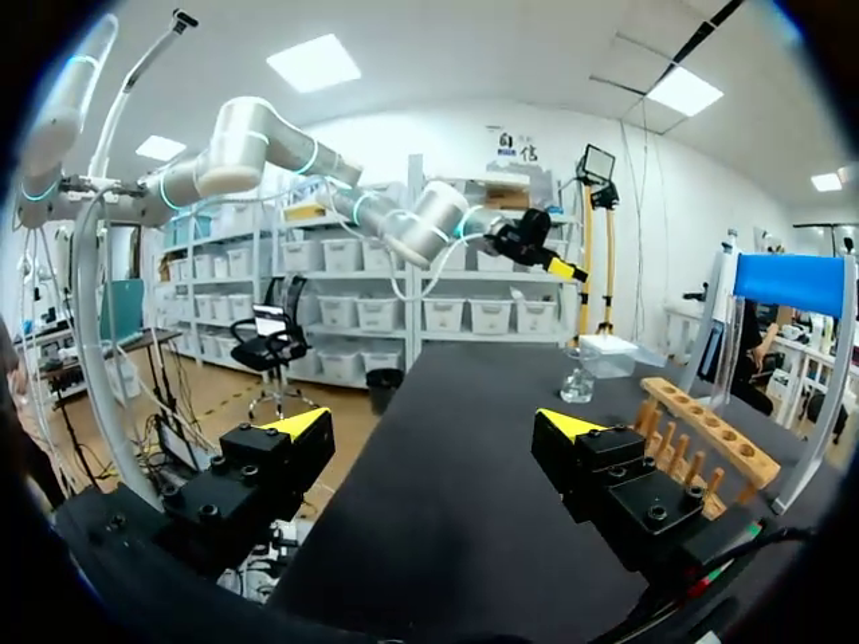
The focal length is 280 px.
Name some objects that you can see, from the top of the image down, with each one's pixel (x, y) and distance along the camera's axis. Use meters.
white plastic storage bin: [342, 255], 1.973 m
white plastic storage bin: [304, 255], 1.962 m
white plastic storage bin: [376, 258], 1.950 m
white plastic storage bin: [203, 263], 2.186 m
white plastic storage bin: [240, 264], 2.104 m
white plastic storage bin: [220, 269], 2.179 m
white plastic storage bin: [204, 302], 2.249 m
white plastic storage bin: [240, 305], 2.148 m
white plastic storage bin: [220, 305], 2.208 m
white plastic storage bin: [337, 311], 2.002 m
white plastic storage bin: [440, 314], 1.932 m
white plastic storage bin: [373, 314], 1.941 m
white plastic storage bin: [487, 315], 1.863 m
white plastic storage bin: [532, 317], 1.868 m
black office chair: [262, 354], 1.484 m
white plastic storage bin: [604, 356], 0.503 m
white plastic storage bin: [373, 358], 2.077 m
white plastic storage bin: [338, 366], 2.050 m
black trash can: [381, 384], 1.842 m

